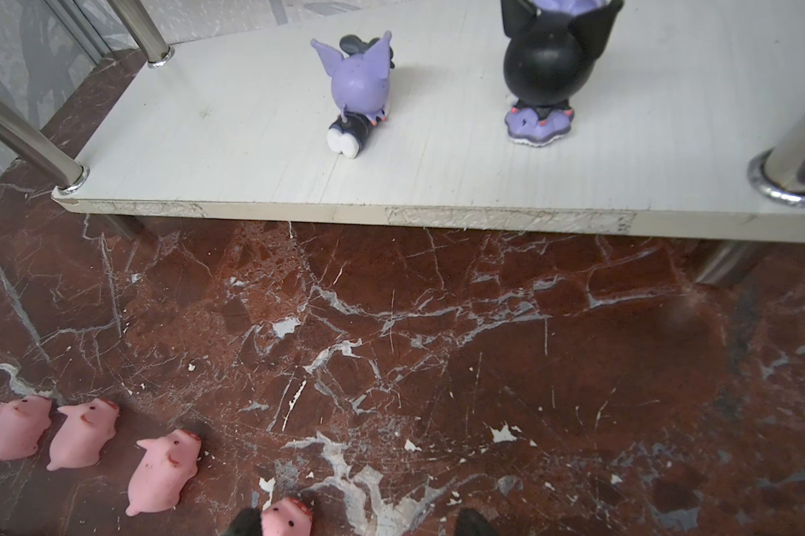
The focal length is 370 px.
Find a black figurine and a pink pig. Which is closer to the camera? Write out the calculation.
Black figurine: at (559, 28), depth ≈ 15.1 cm
Pink pig: at (164, 470), depth ≈ 21.9 cm
Comparison: 15.1 < 21.9
Answer: black figurine
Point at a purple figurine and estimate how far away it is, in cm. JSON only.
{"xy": [358, 73], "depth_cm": 21.1}
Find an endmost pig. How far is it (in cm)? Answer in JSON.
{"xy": [288, 518], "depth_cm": 19.1}
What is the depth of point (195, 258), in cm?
33.1
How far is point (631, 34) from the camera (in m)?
0.21
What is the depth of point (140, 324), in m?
0.31
